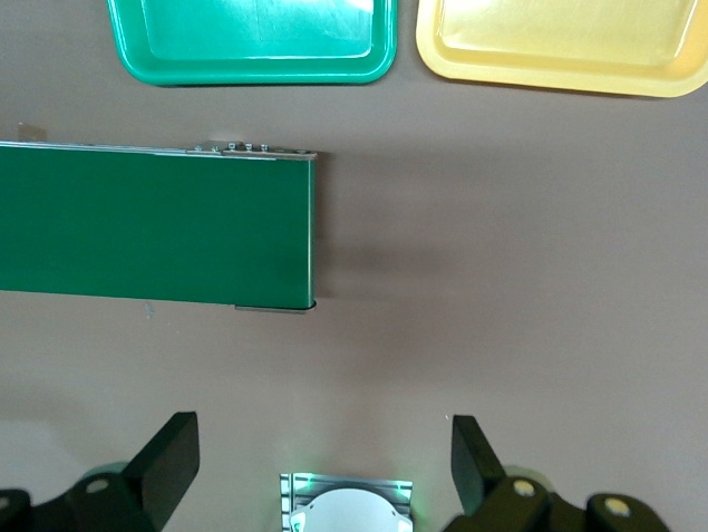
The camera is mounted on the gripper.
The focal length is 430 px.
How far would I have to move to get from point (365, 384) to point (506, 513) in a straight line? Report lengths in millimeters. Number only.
476
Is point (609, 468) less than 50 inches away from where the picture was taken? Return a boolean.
true
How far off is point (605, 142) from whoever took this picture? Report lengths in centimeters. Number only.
41.9
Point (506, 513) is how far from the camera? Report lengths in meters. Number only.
0.094
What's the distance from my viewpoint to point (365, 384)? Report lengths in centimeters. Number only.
55.9
